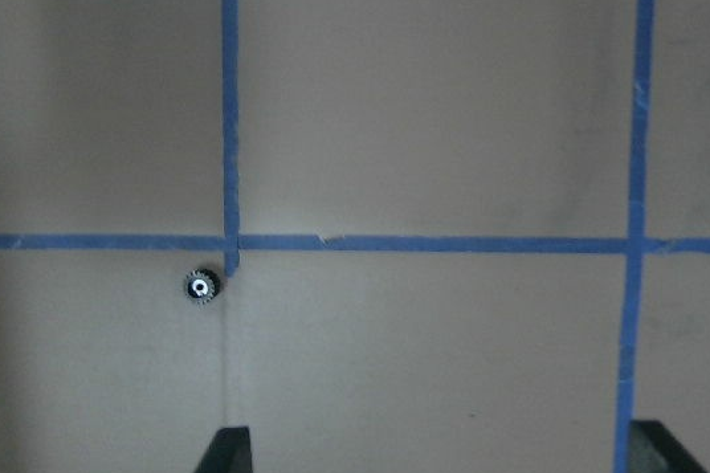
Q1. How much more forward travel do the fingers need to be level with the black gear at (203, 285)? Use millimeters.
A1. That'd be 223 mm.

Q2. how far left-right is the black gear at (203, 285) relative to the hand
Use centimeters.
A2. Estimate: 12.9 cm to the left.

